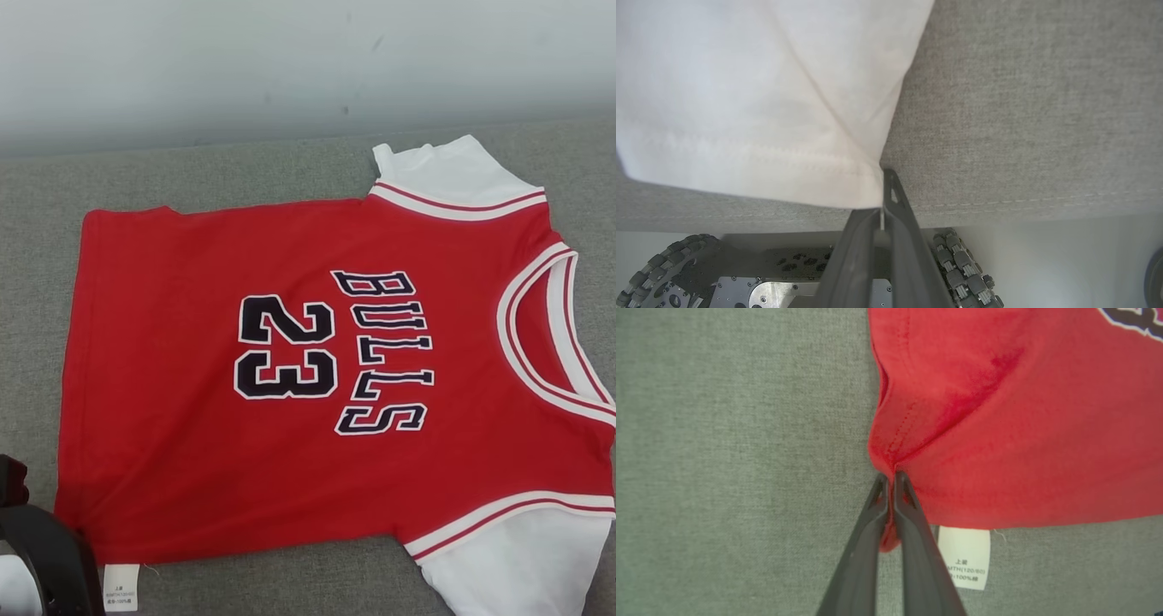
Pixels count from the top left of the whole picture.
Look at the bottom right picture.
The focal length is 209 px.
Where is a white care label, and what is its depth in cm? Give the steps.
Position in the image: (964, 558)
Endpoints: (960, 588), (965, 528)
Apparent size = √((965 − 960)² + (588 − 528)²) = 60 px
Physical size ≈ 3.0 cm
Distance = focal length × physical size / apparent size = 209 × 3.0 / 60 = 10.4 cm
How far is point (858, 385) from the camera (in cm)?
9.2
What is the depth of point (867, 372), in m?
0.09
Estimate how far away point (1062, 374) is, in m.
0.10
